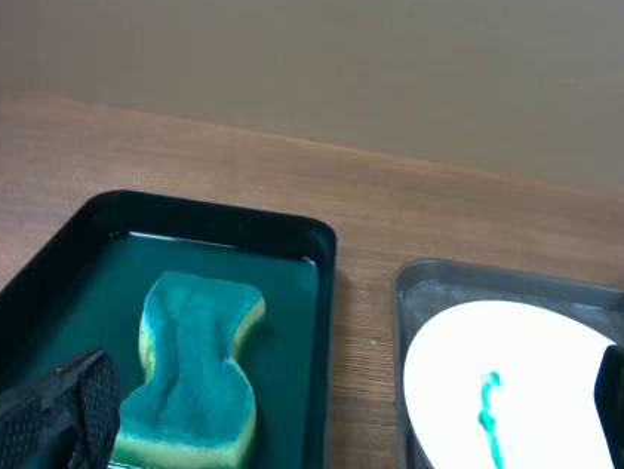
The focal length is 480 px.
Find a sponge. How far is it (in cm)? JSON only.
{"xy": [187, 411], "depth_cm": 23.5}
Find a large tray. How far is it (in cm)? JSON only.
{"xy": [437, 284], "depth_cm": 40.5}
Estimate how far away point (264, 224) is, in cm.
37.7
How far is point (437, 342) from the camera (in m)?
0.324
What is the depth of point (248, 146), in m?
0.580
